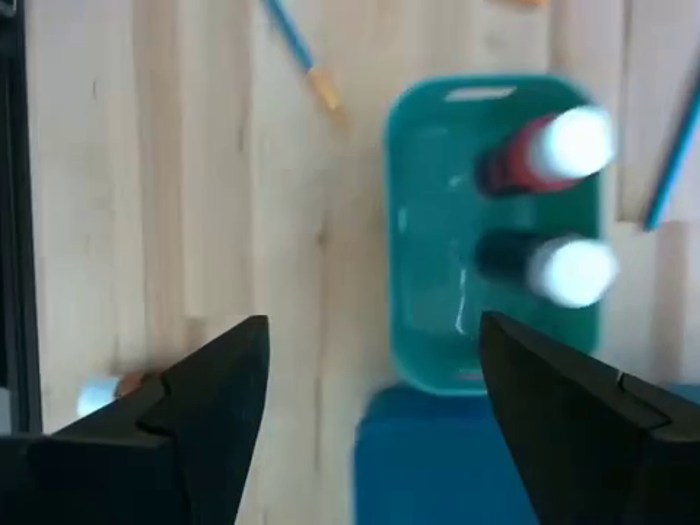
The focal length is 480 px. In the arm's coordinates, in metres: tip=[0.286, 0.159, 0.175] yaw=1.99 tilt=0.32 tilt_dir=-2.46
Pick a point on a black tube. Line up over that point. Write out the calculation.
Black tube: pixel (554, 270)
Going straight down, the gripper lands at: (384, 278)
Error right in the image ≈ 0.068 m
Error up in the image ≈ 0.010 m
Image right, in the arm's axes = (cos(yaw), sin(yaw)) = (cos(1.99), sin(1.99)) = (-0.407, 0.913)
Image up, in the arm's axes = (-sin(yaw), cos(yaw)) = (-0.913, -0.407)
Move = error right × image right + error up × image up = 0.068 × (-0.407, 0.913) + 0.010 × (-0.913, -0.407) = (-0.037, 0.058) m
Goal = tip + move = (0.286, 0.159) + (-0.037, 0.058) = (0.249, 0.217) m
Distance to move = √((-0.037)² + 0.058²) = 0.069 m
Lined up to begin with (within 0.02 m)? 0.069 ≥ 0.02, so no
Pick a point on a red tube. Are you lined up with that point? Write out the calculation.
Red tube: pixel (562, 146)
Going straight down, the gripper lands at: (384, 278)
Error right in the image ≈ 0.069 m
Error up in the image ≈ 0.058 m
Image right, in the arm's axes = (cos(yaw), sin(yaw)) = (cos(1.99), sin(1.99)) = (-0.407, 0.913)
Image up, in the arm's axes = (-sin(yaw), cos(yaw)) = (-0.913, -0.407)
Move = error right × image right + error up × image up = 0.069 × (-0.407, 0.913) + 0.058 × (-0.913, -0.407) = (-0.081, 0.039) m
Goal = tip + move = (0.286, 0.159) + (-0.081, 0.039) = (0.205, 0.198) m
Distance to move = √((-0.081)² + 0.039²) = 0.090 m
Lined up (within 0.02 m)? 0.090 ≥ 0.02, so no
